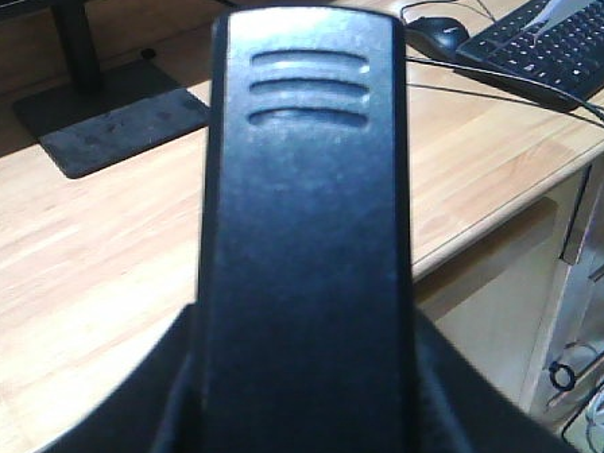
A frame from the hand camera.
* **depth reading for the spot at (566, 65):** 75.8cm
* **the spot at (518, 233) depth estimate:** 67.9cm
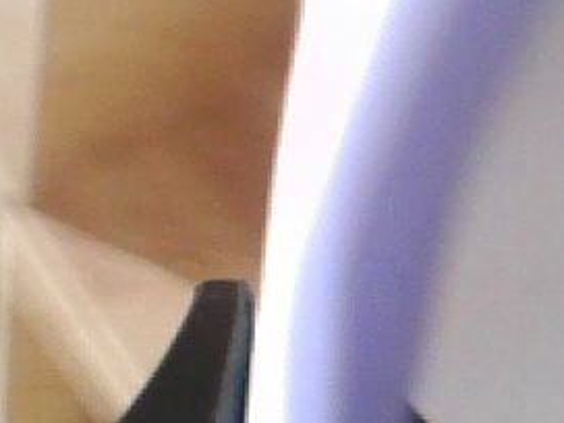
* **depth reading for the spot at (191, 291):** 61.5cm
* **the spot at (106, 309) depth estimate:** 59.9cm
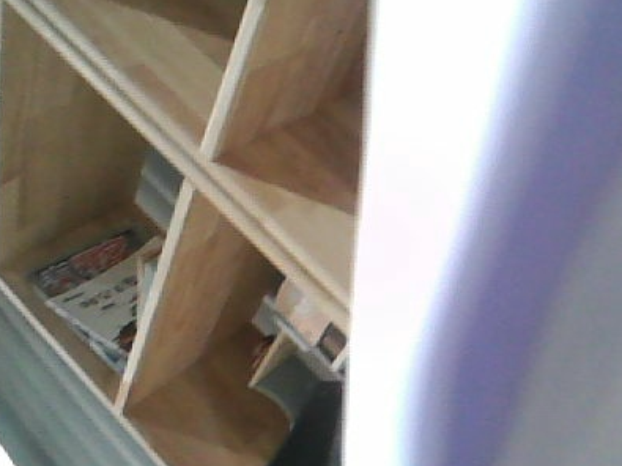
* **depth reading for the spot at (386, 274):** 7.6cm
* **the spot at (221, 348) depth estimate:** 131.1cm
